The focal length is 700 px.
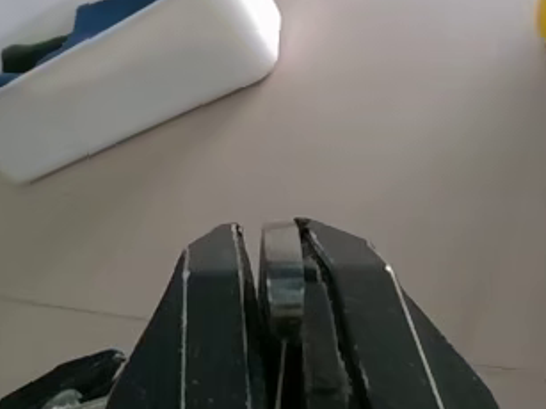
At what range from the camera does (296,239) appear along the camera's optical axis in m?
0.082

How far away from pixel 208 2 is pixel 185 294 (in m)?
0.372

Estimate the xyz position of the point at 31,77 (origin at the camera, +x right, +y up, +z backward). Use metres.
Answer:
(-0.167, 0.088, -0.469)

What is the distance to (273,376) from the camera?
73mm

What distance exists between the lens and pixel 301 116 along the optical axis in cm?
39.8

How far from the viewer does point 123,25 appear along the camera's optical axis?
437mm

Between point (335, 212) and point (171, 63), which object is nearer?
point (335, 212)

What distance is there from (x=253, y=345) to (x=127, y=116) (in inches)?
16.93

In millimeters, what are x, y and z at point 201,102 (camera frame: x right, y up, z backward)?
(-48, 70, -474)

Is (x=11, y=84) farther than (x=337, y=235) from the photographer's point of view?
Yes

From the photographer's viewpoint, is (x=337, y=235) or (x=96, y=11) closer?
(x=337, y=235)

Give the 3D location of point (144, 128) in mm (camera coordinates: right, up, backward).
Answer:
(-90, 53, -489)

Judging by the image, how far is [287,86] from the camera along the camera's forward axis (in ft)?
1.408

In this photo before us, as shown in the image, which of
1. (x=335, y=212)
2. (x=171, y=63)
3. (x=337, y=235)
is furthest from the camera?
(x=171, y=63)

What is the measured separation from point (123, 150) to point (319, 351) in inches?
17.30

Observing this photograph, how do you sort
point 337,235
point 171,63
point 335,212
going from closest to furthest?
point 337,235 → point 335,212 → point 171,63

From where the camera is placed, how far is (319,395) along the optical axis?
0.066 metres

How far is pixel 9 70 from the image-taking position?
1.781ft

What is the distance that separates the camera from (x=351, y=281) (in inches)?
3.06

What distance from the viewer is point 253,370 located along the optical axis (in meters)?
0.067
